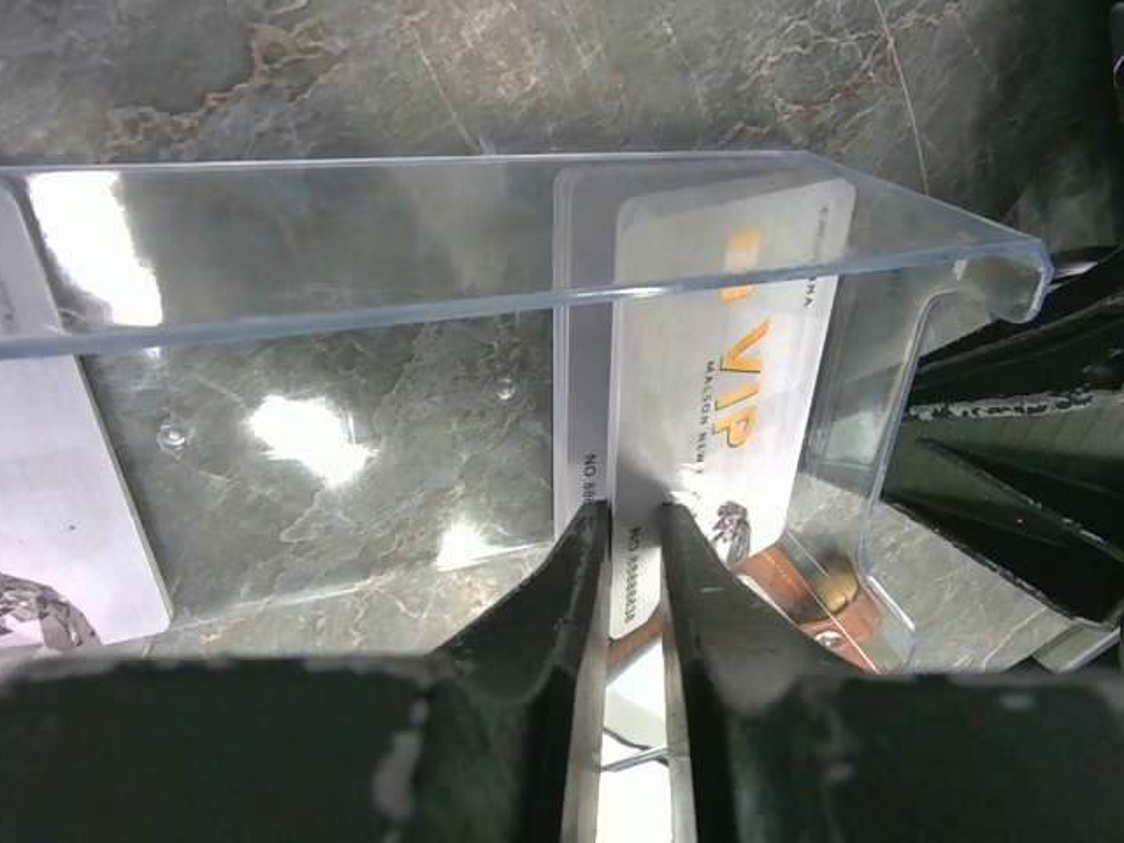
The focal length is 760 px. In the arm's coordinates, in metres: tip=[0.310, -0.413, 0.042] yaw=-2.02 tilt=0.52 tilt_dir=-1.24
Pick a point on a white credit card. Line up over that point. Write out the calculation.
White credit card: at (21, 561)
Going straight down, the gripper lands at: (620, 495)
Offset right in the picture ≈ -0.106 m
Offset up in the picture ≈ 0.003 m
Picture right, in the arm's axes = (cos(yaw), sin(yaw)) = (cos(-2.02), sin(-2.02)) = (-0.434, -0.901)
Picture up, in the arm's axes = (-sin(yaw), cos(yaw)) = (0.901, -0.434)
Move = offset right * picture right + offset up * picture up = -0.106 * (-0.434, -0.901) + 0.003 * (0.901, -0.434) = (0.049, 0.094) m
New position = tip + move = (0.310, -0.413) + (0.049, 0.094) = (0.359, -0.319) m
Distance to move = sqrt(0.049^2 + 0.094^2) = 0.106 m
Lined up to begin with (within 0.02 m)? 0.106 >= 0.02, so no
